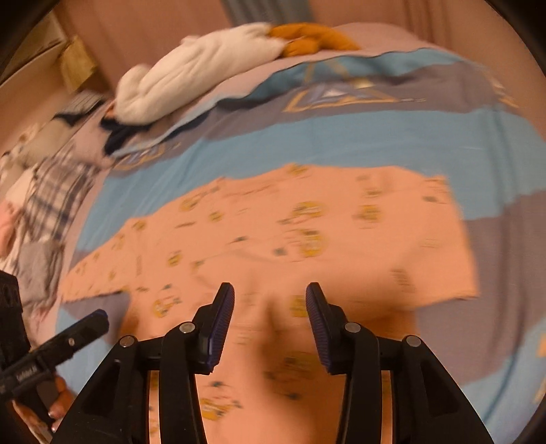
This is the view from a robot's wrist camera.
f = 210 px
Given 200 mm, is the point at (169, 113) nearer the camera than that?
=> no
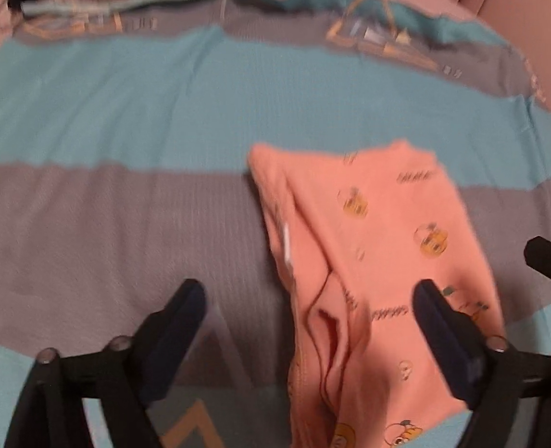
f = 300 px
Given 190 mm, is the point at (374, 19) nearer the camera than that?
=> no
